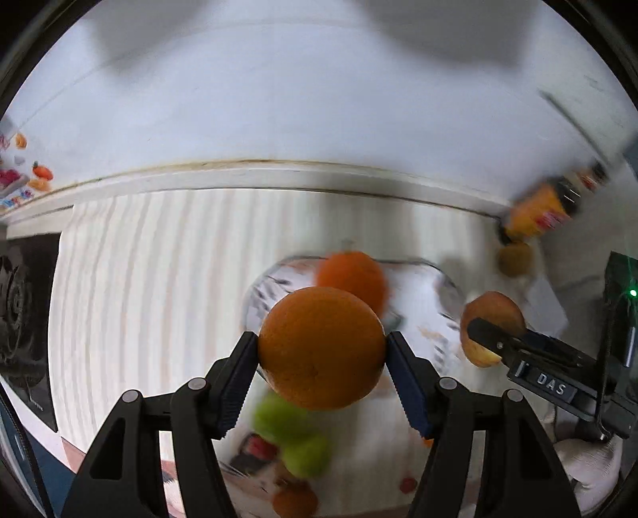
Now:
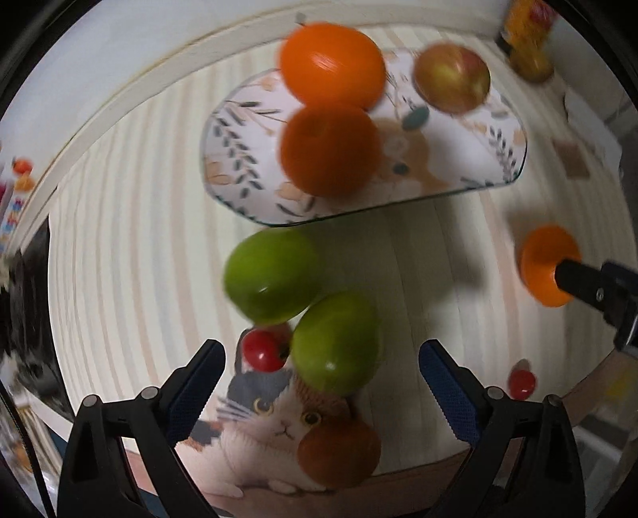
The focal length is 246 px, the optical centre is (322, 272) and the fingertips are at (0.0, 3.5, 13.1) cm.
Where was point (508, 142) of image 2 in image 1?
[449, 350]
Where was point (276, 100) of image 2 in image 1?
[303, 282]
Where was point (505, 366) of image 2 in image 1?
[398, 478]
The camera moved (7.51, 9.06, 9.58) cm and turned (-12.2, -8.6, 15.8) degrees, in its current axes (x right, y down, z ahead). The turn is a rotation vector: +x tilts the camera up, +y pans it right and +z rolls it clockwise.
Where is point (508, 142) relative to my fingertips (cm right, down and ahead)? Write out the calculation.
Same point in image 1: (449, 350)
Lens distortion: too large to triangulate
Estimated depth ≈ 14.3 cm
Right of the camera ≈ 16.0 cm
Down from the camera ≈ -11.2 cm
Offset = (right, down, depth) − fingertips = (16.0, -11.2, 14.3) − (0.0, 3.5, 13.1) = (16.0, -14.7, 1.2) cm
Would the fingertips close on that exact spot? no
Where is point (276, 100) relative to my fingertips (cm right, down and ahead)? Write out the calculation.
Same point in image 1: (303, 282)
Lens distortion: too large to triangulate
Estimated depth ≈ 17.9 cm
Right of the camera ≈ -4.2 cm
Down from the camera ≈ -15.5 cm
Offset = (right, down, depth) − fingertips = (-4.2, -15.5, 17.9) − (0.0, 3.5, 13.1) = (-4.2, -19.0, 4.8) cm
Would the fingertips close on that exact spot? no
